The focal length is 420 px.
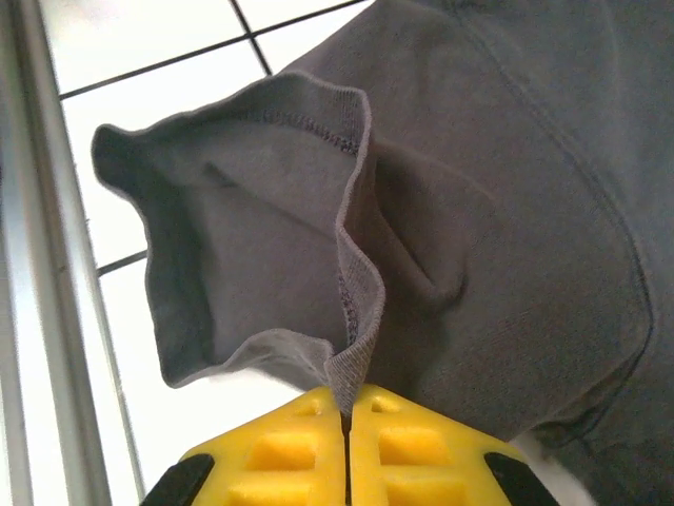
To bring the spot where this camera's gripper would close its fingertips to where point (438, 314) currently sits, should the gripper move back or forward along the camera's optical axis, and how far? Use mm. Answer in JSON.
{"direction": "forward", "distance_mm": 49}

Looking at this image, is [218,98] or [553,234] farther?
[218,98]

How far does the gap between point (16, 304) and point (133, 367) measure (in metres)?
0.053

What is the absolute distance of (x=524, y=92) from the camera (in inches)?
7.20

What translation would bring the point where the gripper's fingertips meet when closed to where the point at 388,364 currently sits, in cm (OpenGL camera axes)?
(1.5, 0.0, -4.1)

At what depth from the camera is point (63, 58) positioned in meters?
0.211

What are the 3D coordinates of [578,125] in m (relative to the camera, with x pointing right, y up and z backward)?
(0.101, 0.055, -0.172)

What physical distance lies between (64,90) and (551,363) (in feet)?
0.799

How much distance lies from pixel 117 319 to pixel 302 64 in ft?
0.455

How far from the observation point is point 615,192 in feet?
0.513

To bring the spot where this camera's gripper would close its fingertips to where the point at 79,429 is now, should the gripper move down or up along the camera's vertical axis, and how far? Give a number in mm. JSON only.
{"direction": "down", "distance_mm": 23}

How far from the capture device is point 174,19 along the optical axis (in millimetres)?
219

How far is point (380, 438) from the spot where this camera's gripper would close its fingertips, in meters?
0.025

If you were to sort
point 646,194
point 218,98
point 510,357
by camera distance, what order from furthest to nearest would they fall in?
1. point 218,98
2. point 646,194
3. point 510,357

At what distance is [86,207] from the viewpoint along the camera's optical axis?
17.6 cm

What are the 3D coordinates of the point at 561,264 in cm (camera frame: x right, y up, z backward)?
(8.0, -0.2, -14.7)

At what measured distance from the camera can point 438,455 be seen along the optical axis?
68 millimetres

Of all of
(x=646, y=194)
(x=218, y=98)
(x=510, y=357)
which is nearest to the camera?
(x=510, y=357)

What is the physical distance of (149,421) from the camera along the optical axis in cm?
14.2

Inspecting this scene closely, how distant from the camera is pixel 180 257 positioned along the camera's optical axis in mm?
157

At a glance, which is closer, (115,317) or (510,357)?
(510,357)

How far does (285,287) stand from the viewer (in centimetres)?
15.2

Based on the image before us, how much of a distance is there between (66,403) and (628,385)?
18.5 cm

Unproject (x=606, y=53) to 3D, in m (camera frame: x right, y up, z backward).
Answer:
(0.123, 0.093, -0.188)

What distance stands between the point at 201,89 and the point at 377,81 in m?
0.084

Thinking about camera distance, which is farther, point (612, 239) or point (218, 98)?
point (218, 98)
